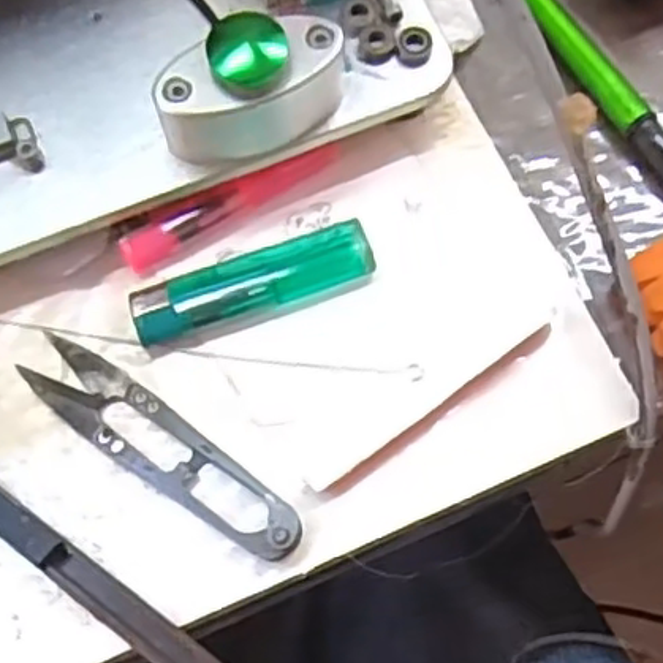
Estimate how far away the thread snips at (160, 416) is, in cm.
28.0
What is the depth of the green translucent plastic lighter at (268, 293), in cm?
29.3
